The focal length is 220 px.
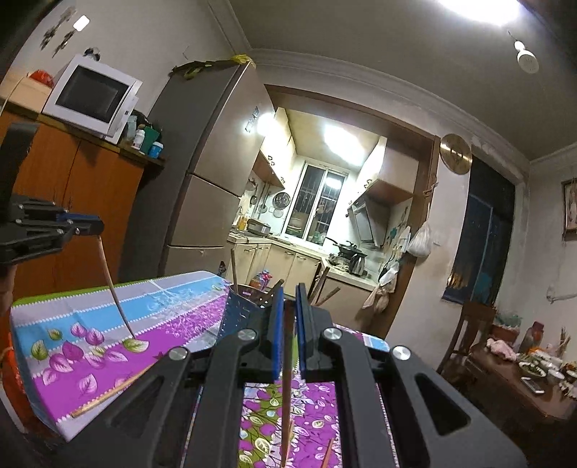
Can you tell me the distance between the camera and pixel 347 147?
2832 mm

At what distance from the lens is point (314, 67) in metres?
1.509

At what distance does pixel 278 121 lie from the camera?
2288mm

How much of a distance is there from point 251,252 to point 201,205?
137.9 centimetres

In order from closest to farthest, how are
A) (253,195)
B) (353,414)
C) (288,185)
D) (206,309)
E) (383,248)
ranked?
(353,414), (206,309), (383,248), (253,195), (288,185)

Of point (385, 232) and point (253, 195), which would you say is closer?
point (385, 232)

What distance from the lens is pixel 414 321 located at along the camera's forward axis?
1.415m

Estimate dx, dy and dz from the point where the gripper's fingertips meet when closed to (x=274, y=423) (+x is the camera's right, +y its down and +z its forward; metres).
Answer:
(-0.024, 0.244, 0.117)

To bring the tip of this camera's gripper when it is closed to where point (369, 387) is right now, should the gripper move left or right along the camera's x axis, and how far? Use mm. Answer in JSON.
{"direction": "right", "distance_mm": 21}

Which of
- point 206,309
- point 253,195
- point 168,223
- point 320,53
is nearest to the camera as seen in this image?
point 206,309

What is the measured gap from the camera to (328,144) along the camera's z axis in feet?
9.632

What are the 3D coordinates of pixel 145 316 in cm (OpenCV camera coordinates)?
(-32.0, 17.4, 39.1)

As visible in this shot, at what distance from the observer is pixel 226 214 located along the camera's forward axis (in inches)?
53.33

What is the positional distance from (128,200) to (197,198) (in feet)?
1.194

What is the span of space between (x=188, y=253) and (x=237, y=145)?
2.184 ft

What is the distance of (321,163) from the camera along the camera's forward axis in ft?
12.263

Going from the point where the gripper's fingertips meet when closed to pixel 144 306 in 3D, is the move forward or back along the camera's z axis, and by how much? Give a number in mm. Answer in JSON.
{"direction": "forward", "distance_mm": 299}

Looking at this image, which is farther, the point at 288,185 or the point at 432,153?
the point at 288,185

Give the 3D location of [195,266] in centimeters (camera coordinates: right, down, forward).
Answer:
(-54.0, 16.2, 118.9)

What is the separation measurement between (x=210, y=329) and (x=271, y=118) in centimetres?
144.3

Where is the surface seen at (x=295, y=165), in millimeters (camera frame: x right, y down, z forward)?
(99, -1291, 3786)

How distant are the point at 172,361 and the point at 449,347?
82.91 inches

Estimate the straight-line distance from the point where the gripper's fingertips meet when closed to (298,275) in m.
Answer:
3.164

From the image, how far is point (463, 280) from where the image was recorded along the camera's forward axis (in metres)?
1.445

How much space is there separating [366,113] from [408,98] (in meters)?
0.464

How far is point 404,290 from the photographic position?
142.9 centimetres
